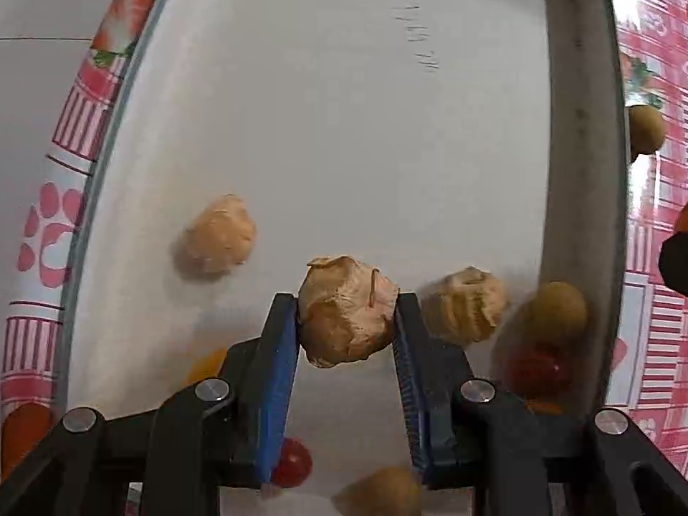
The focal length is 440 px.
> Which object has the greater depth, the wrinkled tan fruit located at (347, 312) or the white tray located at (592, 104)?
Farther: the white tray
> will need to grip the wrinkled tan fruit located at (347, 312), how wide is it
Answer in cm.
Somewhere near 2.5 centimetres.
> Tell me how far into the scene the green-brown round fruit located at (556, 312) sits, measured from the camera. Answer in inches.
6.3 inches.
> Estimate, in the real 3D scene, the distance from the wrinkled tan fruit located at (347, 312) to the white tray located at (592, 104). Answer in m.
Best guess: 0.166 metres.
